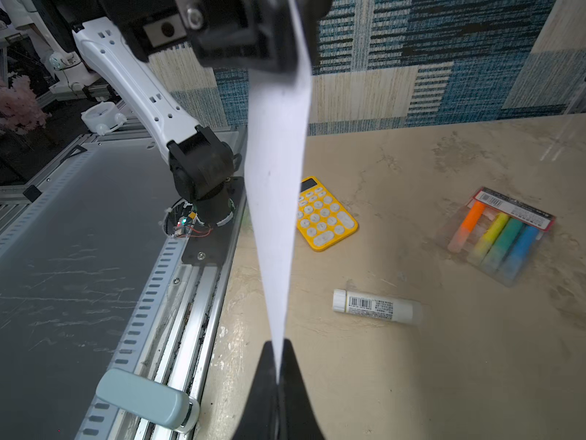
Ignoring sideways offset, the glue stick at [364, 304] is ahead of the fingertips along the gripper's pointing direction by 6 inches.
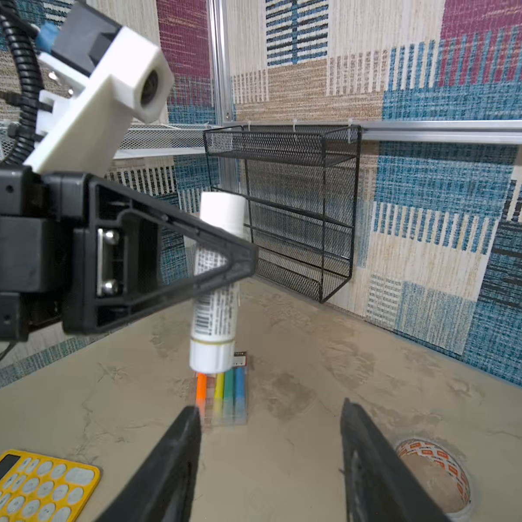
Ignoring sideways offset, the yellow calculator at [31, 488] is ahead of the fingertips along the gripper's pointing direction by 5 inches.
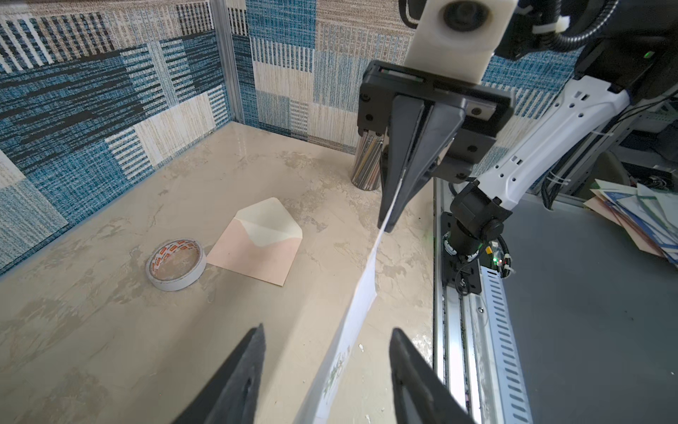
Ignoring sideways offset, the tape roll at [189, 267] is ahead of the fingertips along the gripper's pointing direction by 11 inches.
